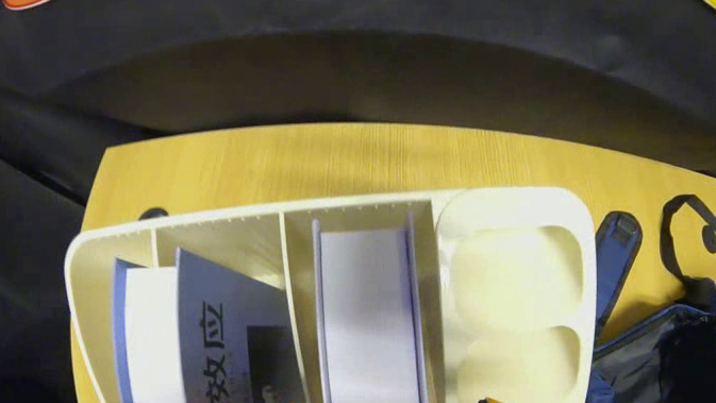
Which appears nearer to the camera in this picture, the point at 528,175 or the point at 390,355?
the point at 390,355

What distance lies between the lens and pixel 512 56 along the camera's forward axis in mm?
264

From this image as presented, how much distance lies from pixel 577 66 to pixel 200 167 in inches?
16.65

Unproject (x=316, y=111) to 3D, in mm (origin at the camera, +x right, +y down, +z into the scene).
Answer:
(-50, -122, 384)

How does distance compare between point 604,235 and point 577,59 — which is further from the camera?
point 604,235

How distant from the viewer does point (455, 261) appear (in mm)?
162

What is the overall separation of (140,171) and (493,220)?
1.383ft

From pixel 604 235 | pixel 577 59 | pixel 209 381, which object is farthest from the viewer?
pixel 604 235

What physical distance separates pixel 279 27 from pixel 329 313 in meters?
0.274

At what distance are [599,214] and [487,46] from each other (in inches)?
10.95

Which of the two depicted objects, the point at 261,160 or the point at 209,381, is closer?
the point at 209,381

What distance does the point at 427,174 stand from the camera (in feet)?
1.220

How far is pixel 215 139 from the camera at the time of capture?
1.294 ft

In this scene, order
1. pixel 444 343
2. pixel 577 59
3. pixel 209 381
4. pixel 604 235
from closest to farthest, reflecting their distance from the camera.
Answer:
pixel 209 381
pixel 444 343
pixel 577 59
pixel 604 235

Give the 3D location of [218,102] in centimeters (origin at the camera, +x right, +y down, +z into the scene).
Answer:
(-16.4, -13.9, 36.2)

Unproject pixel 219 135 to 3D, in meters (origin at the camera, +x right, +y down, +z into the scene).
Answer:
(-0.174, -0.101, 0.397)

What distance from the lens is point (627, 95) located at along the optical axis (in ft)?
0.868

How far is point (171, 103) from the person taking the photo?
35.1 centimetres

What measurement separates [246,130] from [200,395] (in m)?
0.363

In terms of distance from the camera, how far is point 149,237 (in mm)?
175

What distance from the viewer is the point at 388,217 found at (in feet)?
0.600

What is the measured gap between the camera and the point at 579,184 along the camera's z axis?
37.0cm

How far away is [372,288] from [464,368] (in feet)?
0.302
